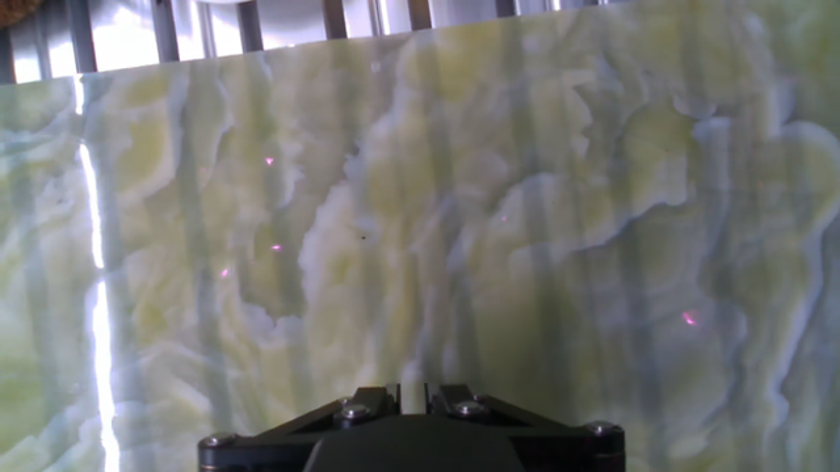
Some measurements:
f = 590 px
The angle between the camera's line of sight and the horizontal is 88 degrees.
